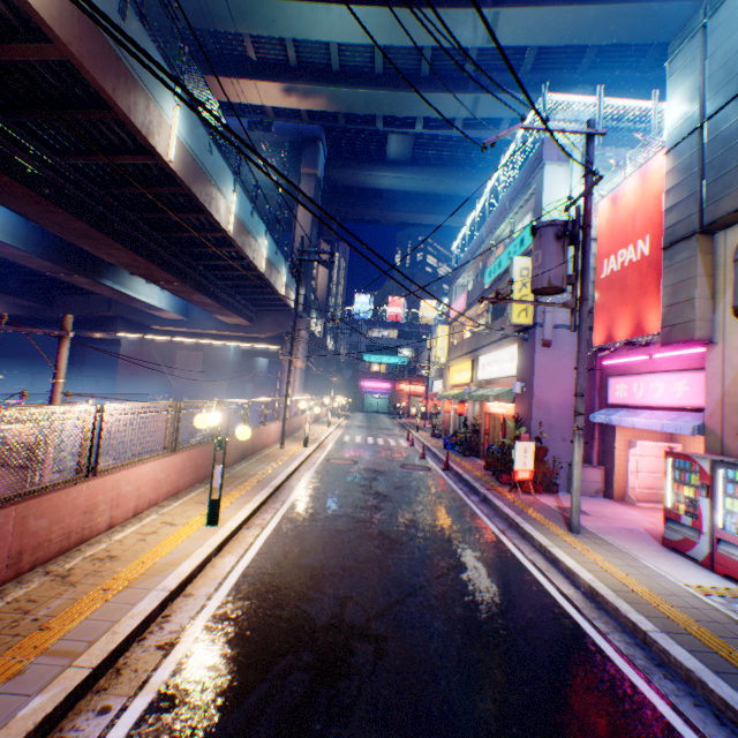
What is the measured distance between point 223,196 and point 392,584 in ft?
51.1

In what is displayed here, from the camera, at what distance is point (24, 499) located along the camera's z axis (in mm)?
4883

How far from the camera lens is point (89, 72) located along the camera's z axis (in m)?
8.11

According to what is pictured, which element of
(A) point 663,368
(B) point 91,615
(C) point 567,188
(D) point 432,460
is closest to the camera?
(B) point 91,615

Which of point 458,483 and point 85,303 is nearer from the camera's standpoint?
point 458,483

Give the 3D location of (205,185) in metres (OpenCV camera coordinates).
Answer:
(-6.10, -6.87, 13.79)

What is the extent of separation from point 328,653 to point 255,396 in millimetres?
49266

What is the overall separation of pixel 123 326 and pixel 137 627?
34584 mm

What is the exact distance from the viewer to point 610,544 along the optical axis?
788 centimetres

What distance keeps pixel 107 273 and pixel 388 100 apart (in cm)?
2135

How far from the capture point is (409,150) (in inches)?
1350

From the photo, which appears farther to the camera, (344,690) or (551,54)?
(551,54)

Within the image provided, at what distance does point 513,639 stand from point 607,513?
7.39 metres

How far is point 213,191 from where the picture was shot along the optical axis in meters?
14.5

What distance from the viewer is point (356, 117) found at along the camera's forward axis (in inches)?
1164

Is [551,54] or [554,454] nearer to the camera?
[554,454]

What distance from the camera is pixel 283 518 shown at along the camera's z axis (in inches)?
333

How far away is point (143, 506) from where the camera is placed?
7438 millimetres

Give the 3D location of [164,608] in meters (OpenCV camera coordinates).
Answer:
(-2.60, 3.04, 4.69)

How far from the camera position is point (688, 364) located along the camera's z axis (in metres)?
9.42

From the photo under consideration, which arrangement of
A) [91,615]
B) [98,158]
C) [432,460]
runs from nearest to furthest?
[91,615]
[98,158]
[432,460]

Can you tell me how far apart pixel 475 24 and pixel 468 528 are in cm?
2517

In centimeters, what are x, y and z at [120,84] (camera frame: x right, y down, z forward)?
(-610, -698, 906)
